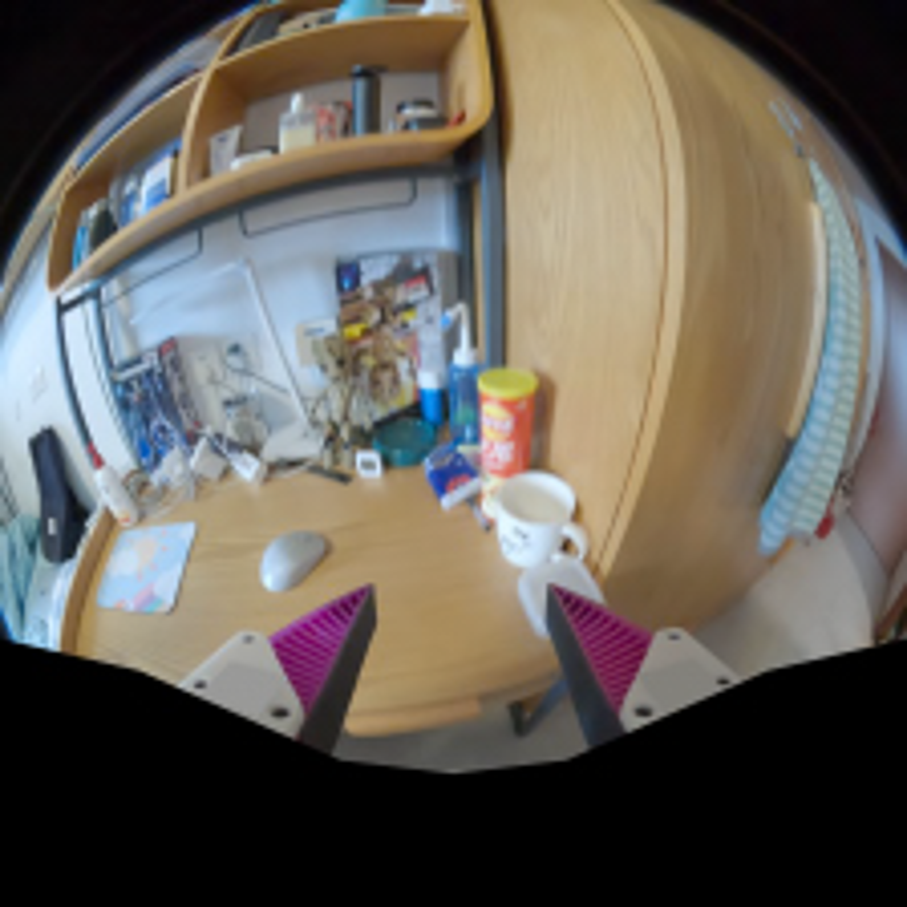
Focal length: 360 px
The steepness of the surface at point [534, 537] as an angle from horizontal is 87°.
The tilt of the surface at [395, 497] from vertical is 90°.
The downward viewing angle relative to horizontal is 35°.
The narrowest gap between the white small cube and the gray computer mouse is 170 mm.
